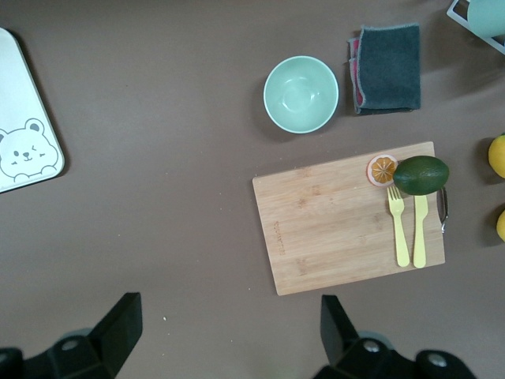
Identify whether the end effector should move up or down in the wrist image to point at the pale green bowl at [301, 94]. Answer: up
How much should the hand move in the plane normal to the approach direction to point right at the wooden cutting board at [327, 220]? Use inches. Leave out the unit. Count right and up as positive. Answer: [5.9, -1.7]
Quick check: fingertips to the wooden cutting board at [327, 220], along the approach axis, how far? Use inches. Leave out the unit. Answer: 15.8
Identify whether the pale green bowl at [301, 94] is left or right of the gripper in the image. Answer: right
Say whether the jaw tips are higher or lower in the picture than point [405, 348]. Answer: higher
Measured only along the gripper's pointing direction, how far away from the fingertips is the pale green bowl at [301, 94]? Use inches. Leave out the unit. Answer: 15.2
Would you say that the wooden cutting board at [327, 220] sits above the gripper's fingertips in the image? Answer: yes
